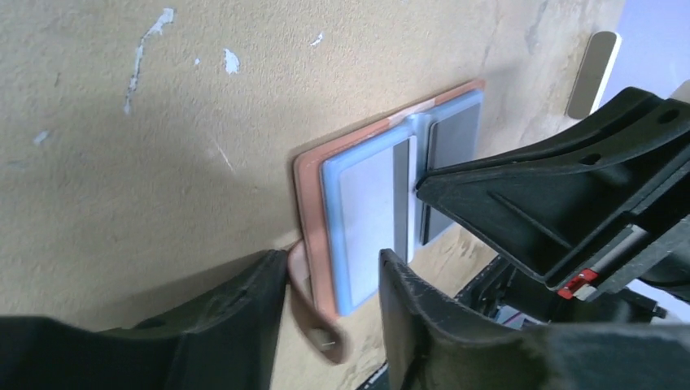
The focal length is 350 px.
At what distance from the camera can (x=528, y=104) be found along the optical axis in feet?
1.08

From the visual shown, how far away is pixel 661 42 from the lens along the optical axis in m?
0.50

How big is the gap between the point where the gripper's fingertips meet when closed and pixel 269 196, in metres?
0.04

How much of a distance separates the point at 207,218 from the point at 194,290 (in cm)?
2.8

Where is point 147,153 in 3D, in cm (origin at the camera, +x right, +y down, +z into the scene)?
(-5.9, -1.3, 10.0)

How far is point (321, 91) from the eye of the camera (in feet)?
0.46

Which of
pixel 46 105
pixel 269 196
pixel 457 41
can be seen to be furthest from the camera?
pixel 457 41

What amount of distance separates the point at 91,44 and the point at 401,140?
128mm

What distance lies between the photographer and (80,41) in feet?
0.27

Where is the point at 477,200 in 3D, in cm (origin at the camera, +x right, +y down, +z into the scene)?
(6.7, 0.1, 18.5)

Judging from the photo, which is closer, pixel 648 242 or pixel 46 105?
pixel 46 105

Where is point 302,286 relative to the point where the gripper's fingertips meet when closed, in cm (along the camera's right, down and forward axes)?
(-1.5, 1.7, 1.9)

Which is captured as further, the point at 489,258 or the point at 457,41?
the point at 489,258

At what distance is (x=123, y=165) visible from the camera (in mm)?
97

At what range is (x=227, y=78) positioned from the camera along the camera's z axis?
11.0 cm

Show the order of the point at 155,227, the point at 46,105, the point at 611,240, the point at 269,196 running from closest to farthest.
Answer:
the point at 46,105, the point at 155,227, the point at 269,196, the point at 611,240

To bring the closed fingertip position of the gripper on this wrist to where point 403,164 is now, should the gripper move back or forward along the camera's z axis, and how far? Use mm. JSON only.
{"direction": "forward", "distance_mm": 36}

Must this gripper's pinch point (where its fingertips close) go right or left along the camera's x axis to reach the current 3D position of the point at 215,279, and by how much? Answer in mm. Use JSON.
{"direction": "left", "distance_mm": 44}

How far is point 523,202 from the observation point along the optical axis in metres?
0.18

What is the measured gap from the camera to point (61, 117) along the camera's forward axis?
8.3cm

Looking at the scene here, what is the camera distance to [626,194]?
0.16 metres

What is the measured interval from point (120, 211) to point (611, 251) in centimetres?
20.2

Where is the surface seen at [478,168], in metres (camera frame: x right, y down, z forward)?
(0.068, -0.016, 0.185)

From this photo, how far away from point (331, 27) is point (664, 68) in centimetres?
60.6

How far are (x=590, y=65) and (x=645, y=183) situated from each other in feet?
1.14

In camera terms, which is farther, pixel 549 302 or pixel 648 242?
pixel 549 302

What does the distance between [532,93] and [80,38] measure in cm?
34.8
